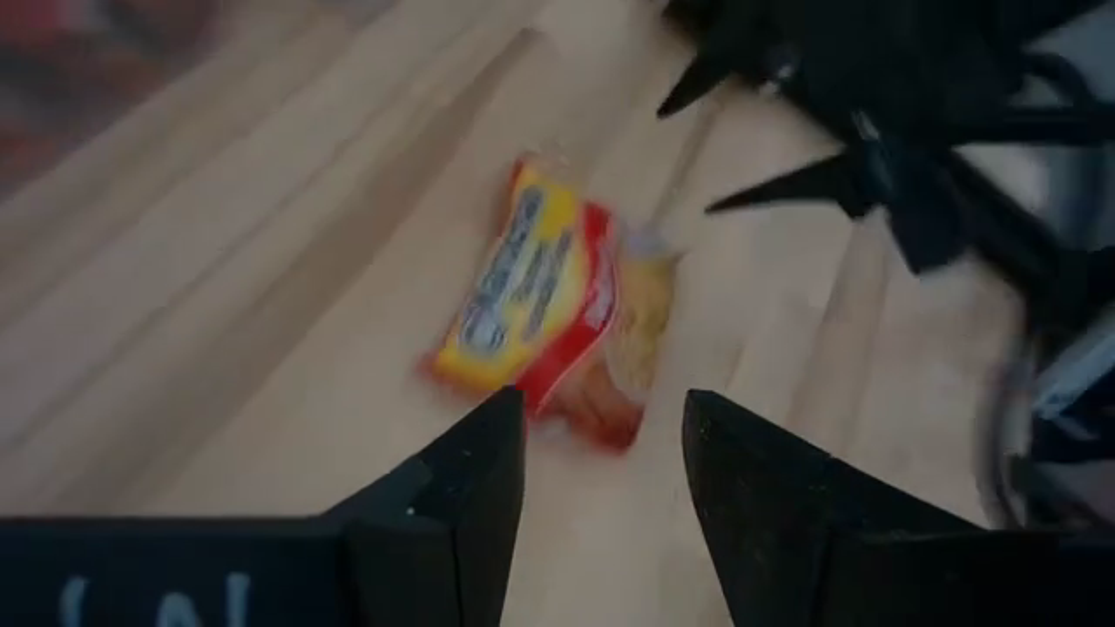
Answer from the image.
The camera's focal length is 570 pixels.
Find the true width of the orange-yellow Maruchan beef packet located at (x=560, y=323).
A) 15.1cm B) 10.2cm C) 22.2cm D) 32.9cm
B

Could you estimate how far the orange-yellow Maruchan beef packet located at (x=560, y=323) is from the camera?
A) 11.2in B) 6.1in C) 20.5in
A

